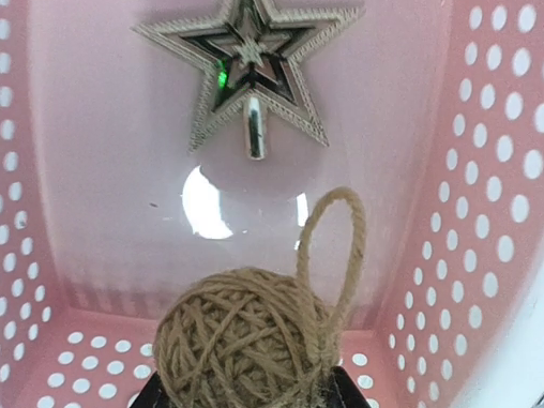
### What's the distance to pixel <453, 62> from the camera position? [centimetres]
approximately 13.8 cm

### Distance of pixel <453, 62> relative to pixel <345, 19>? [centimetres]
approximately 5.0 cm

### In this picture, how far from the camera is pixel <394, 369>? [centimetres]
approximately 17.7 cm

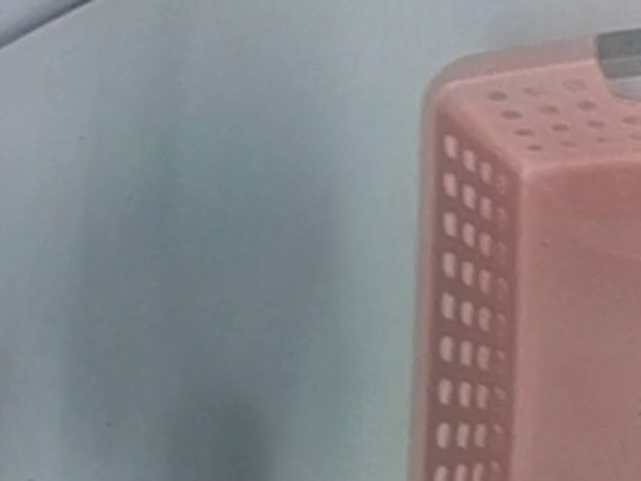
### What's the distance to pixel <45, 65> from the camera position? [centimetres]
approximately 55.9 cm

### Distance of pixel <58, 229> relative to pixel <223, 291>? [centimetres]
approximately 16.8 cm

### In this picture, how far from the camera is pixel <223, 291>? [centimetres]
approximately 40.2 cm

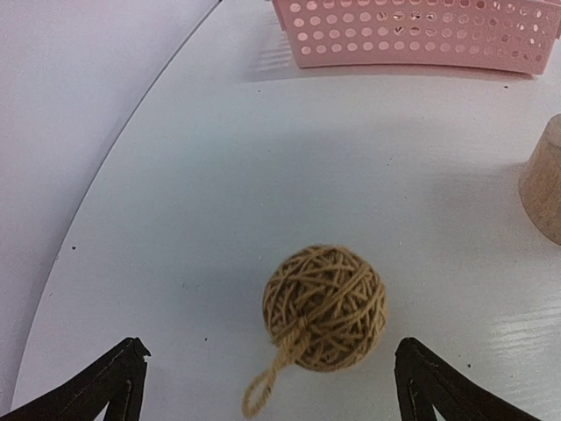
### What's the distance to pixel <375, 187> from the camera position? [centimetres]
approximately 18.5 cm

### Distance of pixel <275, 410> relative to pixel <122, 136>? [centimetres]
approximately 29.9 cm

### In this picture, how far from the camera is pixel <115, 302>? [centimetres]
approximately 18.4 cm

